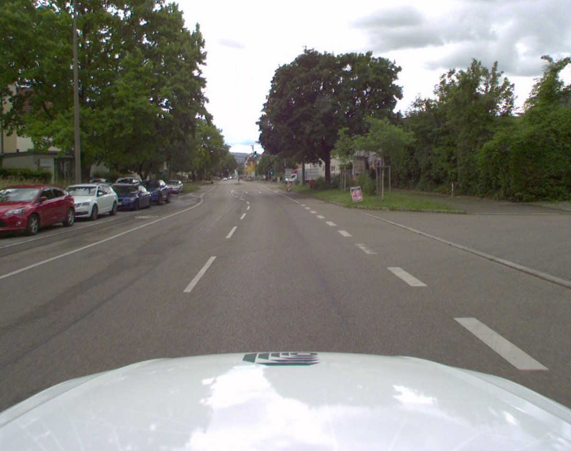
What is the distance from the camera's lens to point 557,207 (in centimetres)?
1809

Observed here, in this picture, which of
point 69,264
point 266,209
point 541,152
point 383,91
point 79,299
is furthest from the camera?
point 383,91

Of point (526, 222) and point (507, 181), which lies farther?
point (507, 181)

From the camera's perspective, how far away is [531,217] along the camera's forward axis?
16.0 metres

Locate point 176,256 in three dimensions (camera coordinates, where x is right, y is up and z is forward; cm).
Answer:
(-229, -62, 962)

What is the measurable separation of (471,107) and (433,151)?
21.6ft

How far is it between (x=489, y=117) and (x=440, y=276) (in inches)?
729

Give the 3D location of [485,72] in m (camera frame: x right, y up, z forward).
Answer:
(9.99, 7.61, 22.50)

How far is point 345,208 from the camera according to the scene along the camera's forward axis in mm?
23793

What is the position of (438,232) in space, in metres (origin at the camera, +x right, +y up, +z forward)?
(4.17, -0.15, 12.67)

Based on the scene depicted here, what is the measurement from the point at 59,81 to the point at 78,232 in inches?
692

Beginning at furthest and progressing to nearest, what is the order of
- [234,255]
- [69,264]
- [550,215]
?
[550,215] → [234,255] → [69,264]

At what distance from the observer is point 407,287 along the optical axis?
6.65m

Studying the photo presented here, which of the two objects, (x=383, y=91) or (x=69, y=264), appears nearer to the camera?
(x=69, y=264)

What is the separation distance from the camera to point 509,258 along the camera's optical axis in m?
8.62

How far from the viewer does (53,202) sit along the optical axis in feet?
47.6

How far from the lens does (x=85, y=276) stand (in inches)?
301

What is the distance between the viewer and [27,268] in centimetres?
827

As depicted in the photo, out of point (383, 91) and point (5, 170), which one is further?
point (383, 91)

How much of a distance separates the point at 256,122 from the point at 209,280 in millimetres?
39147

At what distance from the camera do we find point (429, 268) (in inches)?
312

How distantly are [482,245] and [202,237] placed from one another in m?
7.11

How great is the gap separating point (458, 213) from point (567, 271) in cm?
1151
